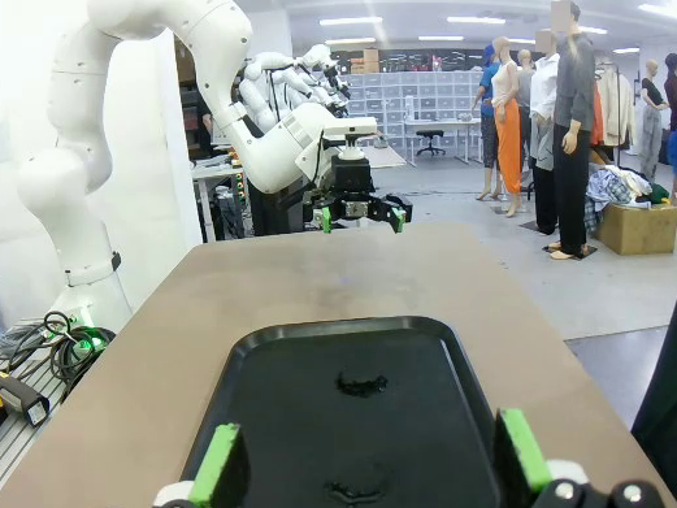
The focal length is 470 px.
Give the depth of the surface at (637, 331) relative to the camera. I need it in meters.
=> 2.115 meters.
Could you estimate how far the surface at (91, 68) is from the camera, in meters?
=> About 0.669 meters.
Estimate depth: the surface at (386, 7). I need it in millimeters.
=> 5243 millimeters from the camera.
